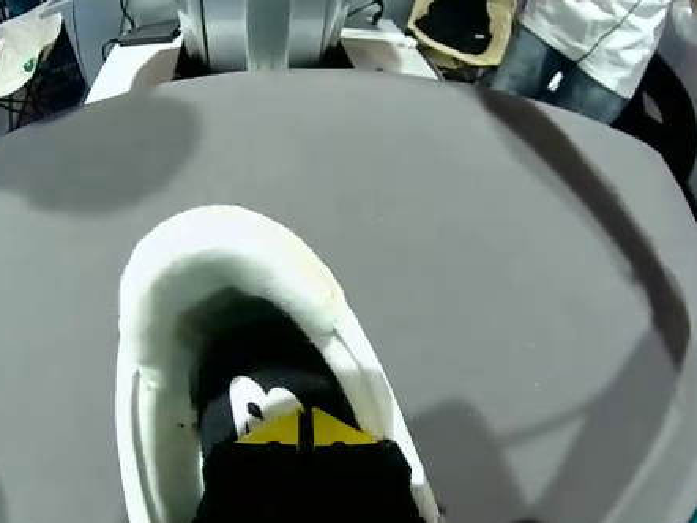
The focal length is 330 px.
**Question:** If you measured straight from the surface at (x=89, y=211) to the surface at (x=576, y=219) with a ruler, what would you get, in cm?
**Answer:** 40.3

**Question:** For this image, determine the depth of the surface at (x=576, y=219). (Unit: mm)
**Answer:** 263

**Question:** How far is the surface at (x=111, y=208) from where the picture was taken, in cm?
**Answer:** 18.1

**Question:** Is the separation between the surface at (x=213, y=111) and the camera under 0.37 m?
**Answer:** Yes

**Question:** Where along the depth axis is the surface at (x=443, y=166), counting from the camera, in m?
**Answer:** 0.249

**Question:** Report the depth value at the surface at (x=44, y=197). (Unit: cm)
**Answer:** 17.4

